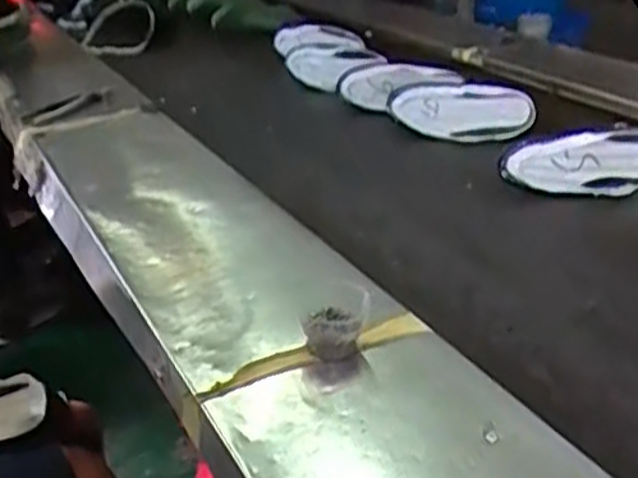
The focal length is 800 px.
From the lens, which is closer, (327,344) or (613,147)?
(327,344)

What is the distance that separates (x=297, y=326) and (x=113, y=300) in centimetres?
31.7

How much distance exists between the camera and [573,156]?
1078 millimetres

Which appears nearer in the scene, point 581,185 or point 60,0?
point 581,185

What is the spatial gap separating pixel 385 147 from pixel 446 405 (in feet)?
2.315

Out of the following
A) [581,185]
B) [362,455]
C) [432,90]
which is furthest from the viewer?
[432,90]

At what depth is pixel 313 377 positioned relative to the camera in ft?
2.312

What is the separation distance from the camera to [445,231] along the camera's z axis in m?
0.999

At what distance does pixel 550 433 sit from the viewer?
0.593 metres

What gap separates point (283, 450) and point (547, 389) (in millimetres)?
254

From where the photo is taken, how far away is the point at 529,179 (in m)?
1.086

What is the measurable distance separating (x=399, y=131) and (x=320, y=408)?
796 mm

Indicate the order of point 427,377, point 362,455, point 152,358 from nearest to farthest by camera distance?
point 362,455, point 427,377, point 152,358

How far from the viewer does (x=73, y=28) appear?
2519 millimetres

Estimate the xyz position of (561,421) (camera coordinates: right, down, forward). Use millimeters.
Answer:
(205, 154, 672)

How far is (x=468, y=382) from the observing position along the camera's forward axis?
65.4 centimetres

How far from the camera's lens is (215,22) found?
2.225 metres

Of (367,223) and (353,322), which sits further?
(367,223)

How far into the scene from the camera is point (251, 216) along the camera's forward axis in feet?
3.345

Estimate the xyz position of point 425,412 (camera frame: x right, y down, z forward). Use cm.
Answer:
(8.5, 13.8, 63.6)

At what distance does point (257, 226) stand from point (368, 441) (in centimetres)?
40.2

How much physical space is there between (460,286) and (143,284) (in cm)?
34.9

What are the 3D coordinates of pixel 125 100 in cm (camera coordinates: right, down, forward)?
(-40.4, -29.0, 167.3)
